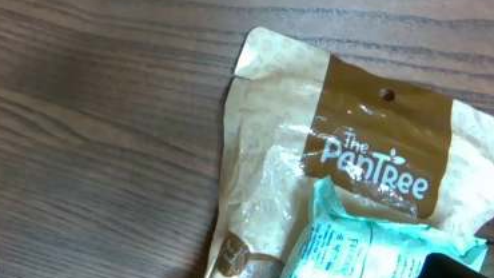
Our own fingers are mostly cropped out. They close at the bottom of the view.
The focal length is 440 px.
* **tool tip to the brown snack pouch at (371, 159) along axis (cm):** 10.8
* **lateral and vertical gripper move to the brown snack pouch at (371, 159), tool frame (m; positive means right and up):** +0.084, -0.035
